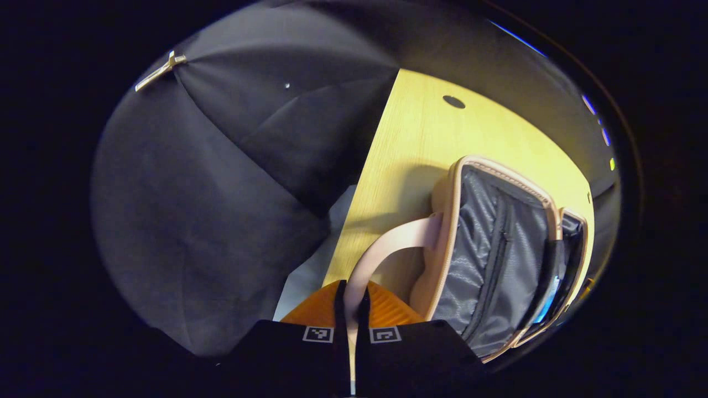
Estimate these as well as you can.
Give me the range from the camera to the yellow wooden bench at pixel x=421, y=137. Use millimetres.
It's about 252 millimetres away.

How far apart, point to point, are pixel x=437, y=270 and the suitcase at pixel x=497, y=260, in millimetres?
Just about 89 millimetres.

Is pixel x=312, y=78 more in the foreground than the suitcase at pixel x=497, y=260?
Nope

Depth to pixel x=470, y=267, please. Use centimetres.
Estimated at 14.0 centimetres.

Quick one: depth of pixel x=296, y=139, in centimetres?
Close to 40.6 centimetres.

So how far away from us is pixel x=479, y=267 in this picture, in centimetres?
Estimated at 14.0 centimetres.

